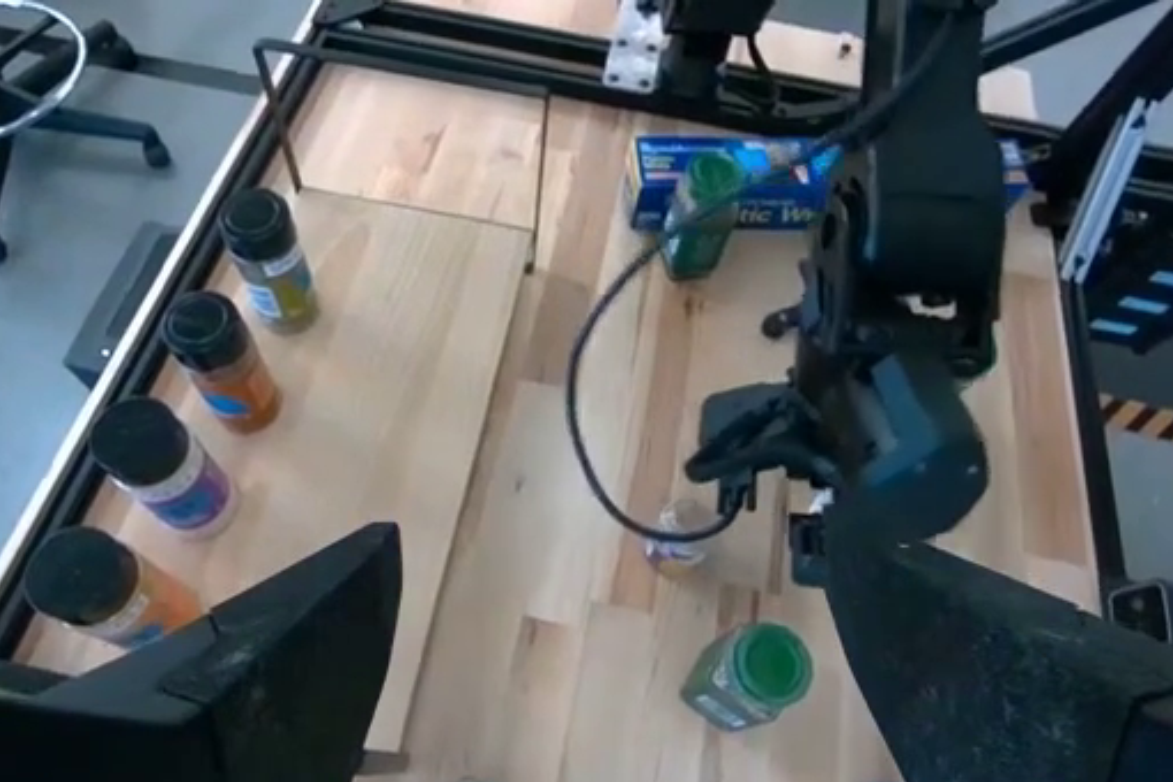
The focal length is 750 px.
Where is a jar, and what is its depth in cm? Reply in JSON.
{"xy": [205, 334], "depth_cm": 42.2}
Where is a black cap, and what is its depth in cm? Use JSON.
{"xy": [79, 585], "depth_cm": 35.0}
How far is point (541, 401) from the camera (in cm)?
58.3
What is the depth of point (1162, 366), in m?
1.500
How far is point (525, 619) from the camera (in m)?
0.507
